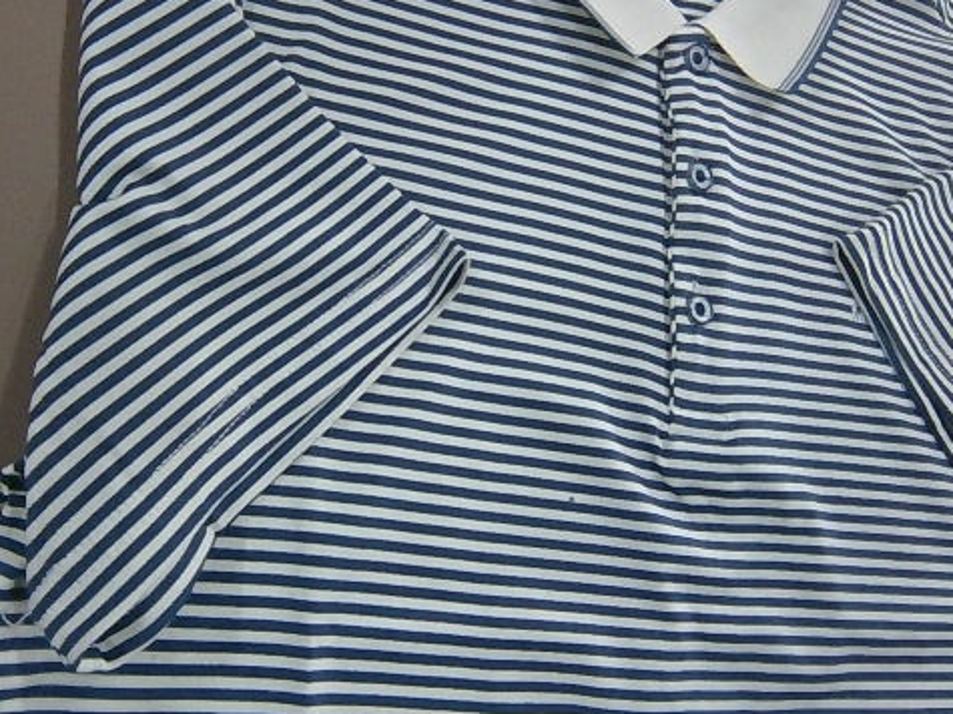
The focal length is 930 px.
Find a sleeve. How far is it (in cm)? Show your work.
Position in the image: (247, 275)
Edge pixels: (63, 244), (455, 293)
Size in pixels = √((455 − 63)² + (293 − 244)²) = 395 px
Physical size ≈ 12.0 cm
Depth = focal length × physical size ÷ size in pixels = 930 × 12.0 ÷ 395 = 28.3 cm
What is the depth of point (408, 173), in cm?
31.1
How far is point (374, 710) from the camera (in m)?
0.27
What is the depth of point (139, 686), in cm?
24.9
